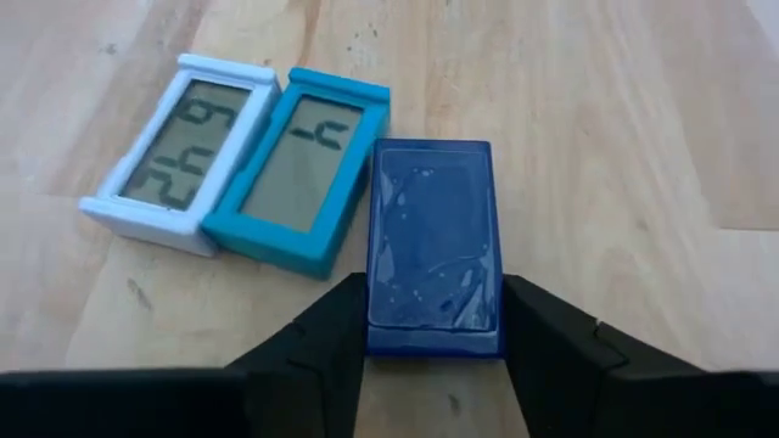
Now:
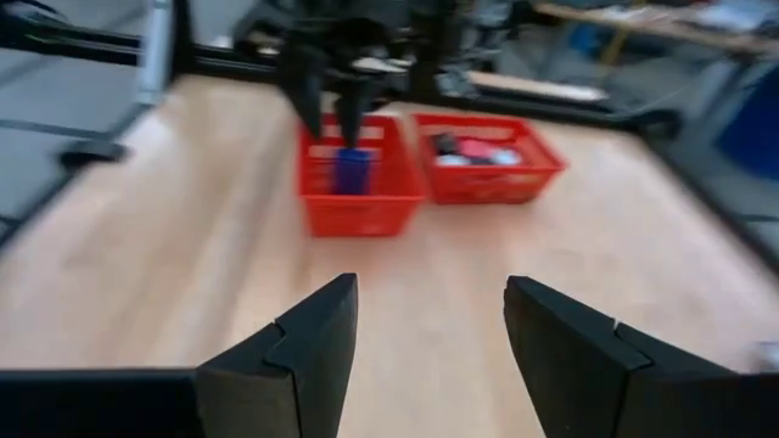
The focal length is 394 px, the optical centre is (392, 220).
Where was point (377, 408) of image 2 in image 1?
[460, 40]
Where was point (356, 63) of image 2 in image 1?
out of view
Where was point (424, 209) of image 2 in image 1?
out of view
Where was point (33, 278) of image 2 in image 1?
out of view
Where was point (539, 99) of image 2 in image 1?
out of view
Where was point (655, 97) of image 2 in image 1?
out of view
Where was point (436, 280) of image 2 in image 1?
out of view
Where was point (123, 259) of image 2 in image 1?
out of view
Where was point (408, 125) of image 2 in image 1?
out of view
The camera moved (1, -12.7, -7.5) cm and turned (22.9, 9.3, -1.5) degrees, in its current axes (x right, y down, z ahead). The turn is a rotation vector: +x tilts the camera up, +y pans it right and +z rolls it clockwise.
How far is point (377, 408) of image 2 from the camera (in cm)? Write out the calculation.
In image 1: (460, 40)
Lens distortion: small
Corrected for the turn = (460, 40) rotated by (-22.9, -9.3, 1.5) degrees = (394, 211)
Shift in y = 211 - 408 = -197 px
Pixels from centre = 211 - 220 = -9 px
Depth = (focal length * move down - pixels from centre * move ahead) / shift = (394 * (-12.7) - (-9) * (-7.5)) / (-197) = (-5003.8 - 67.5) / (-197) = -5071.3 / (-197) = 25.7 cm
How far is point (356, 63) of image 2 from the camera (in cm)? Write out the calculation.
In image 1: out of view, so can't triangulate
Depth ~ 37.0 cm
